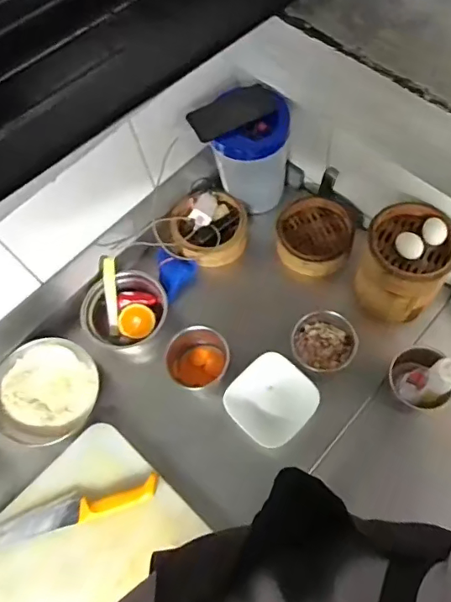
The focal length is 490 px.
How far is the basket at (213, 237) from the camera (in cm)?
106.8
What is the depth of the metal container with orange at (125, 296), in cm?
102.0
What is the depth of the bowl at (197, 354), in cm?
96.0
